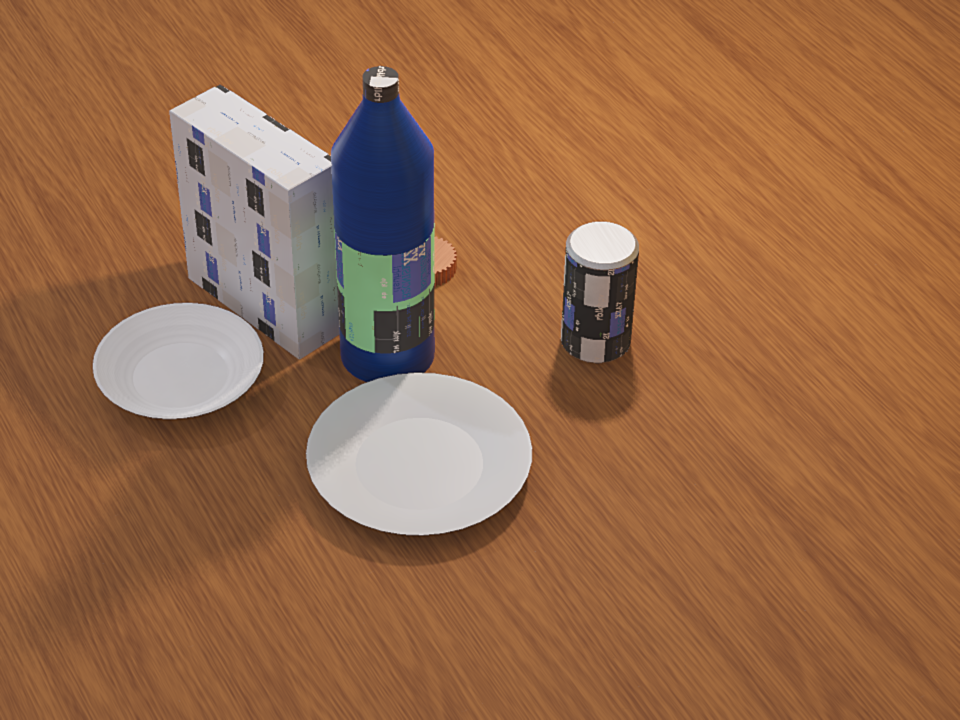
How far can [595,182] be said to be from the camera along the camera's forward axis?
2027 millimetres

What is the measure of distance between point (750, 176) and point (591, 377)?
353mm

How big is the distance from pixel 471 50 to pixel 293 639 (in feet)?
2.79

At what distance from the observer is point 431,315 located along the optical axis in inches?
70.20

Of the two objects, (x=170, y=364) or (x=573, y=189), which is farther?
(x=573, y=189)

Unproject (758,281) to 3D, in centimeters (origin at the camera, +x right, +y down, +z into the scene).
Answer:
(27.1, -7.7, 191.6)

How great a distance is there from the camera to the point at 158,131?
2082 mm

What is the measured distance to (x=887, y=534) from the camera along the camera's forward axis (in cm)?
167.7

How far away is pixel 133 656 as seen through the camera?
61.84 inches

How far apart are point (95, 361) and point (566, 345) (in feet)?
1.42

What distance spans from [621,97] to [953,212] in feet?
1.25

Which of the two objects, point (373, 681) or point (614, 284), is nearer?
point (373, 681)

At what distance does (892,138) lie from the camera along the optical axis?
2.09 m

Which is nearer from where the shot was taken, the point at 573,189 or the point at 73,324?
the point at 73,324

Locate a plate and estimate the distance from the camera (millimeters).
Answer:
[419, 453], 1734 millimeters

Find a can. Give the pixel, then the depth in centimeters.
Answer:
(599, 292), 176.3 centimeters

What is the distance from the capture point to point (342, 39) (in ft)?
7.26

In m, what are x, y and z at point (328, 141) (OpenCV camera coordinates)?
(-0.160, -0.230, 2.073)

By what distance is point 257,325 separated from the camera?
6.077ft
